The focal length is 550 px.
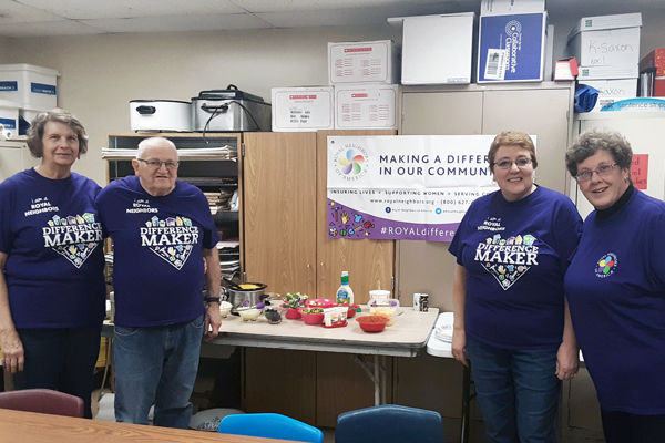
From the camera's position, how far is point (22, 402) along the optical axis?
1.92 meters

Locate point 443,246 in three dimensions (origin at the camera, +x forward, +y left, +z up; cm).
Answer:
(330, -66, -15)

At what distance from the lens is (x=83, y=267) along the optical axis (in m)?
2.42

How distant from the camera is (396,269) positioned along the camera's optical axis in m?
3.38

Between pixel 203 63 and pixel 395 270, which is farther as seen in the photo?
pixel 203 63

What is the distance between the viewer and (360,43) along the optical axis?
3270mm

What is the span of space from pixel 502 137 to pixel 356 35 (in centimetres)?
206

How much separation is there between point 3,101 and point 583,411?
171 inches

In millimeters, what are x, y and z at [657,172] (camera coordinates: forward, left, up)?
(3043, -1785, 271)

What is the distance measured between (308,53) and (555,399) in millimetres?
2866

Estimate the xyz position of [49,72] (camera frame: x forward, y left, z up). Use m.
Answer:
(4.36, 2.23, 1.17)

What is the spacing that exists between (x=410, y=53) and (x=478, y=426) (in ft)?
7.40

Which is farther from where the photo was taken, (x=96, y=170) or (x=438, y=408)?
(x=96, y=170)

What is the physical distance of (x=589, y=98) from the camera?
304 centimetres

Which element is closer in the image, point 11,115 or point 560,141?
point 560,141

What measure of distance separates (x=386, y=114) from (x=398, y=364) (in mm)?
1542

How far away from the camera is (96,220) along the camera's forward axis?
245 cm

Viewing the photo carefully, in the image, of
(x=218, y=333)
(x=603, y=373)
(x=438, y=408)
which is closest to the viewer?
(x=603, y=373)

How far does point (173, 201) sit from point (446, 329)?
150 cm

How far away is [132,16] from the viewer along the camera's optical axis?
3.78 meters

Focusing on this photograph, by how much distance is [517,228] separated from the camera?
7.02 ft

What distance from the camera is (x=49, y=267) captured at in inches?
92.4

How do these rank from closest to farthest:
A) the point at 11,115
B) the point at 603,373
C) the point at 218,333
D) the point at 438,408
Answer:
the point at 603,373, the point at 218,333, the point at 438,408, the point at 11,115
